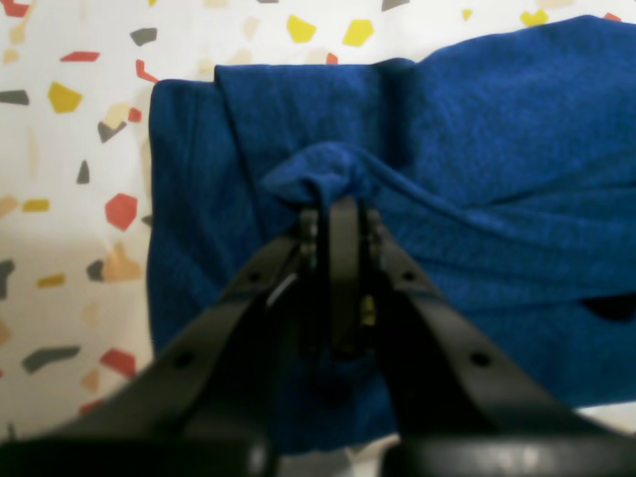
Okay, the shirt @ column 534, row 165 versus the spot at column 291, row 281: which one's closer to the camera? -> spot at column 291, row 281
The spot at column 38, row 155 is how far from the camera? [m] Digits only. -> 0.148
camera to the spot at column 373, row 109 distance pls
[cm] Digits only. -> 13.5
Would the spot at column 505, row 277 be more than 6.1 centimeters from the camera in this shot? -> Yes.
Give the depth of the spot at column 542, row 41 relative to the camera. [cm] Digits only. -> 13.8
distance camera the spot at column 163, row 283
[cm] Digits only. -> 14.3
